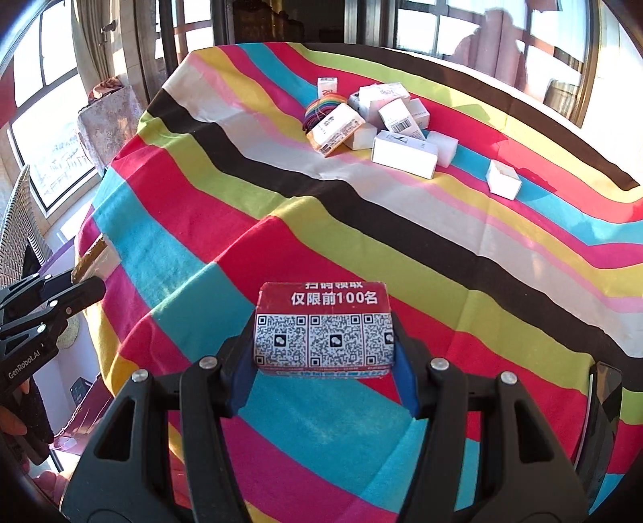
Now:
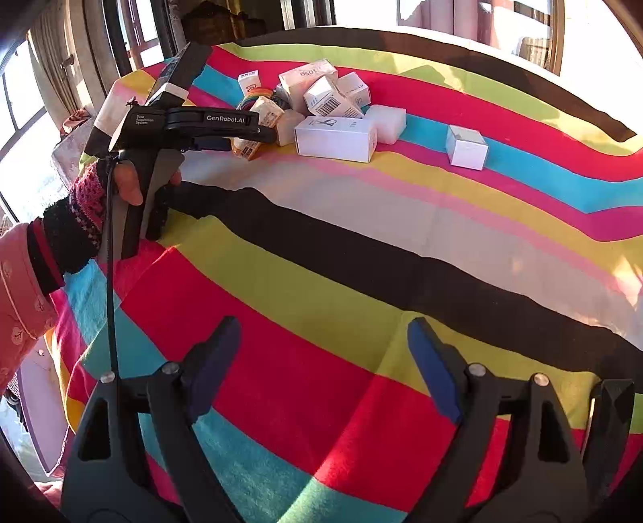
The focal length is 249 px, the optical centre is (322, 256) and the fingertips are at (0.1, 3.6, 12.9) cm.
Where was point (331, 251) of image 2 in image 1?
[413, 240]
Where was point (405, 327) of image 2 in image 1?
[471, 300]
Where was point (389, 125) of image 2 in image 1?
[447, 151]
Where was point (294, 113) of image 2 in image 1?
[368, 124]
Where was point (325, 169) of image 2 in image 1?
[396, 178]
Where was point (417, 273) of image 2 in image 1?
[475, 266]
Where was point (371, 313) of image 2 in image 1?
[447, 287]
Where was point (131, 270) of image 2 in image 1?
[208, 232]
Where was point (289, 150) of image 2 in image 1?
[362, 155]
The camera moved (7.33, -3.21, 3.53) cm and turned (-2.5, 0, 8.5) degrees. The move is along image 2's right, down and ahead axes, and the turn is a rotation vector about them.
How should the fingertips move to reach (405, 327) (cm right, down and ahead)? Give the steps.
Same point in image 1: (471, 300)
Lens distortion: too large to triangulate
Depth ~ 13.8 cm
Right of the camera ~ 4.9 cm
Down from the camera ~ 4.2 cm
Offset = (right, down, depth) - fingertips = (4.9, 4.2, 13.8) - (0.1, 3.6, 12.9) = (4.8, 0.6, 0.9) cm
Would closing now pinch that exact spot? maybe
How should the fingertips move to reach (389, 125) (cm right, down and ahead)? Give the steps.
Same point in image 1: (447, 151)
Lens distortion: too large to triangulate
Depth ~ 26.2 cm
Right of the camera ~ 8.1 cm
Down from the camera ~ -15.8 cm
Offset = (right, down, depth) - fingertips = (8.1, -15.8, 26.2) - (0.1, 3.6, 12.9) = (8.0, -19.4, 13.3) cm
Would closing now pinch that exact spot? no
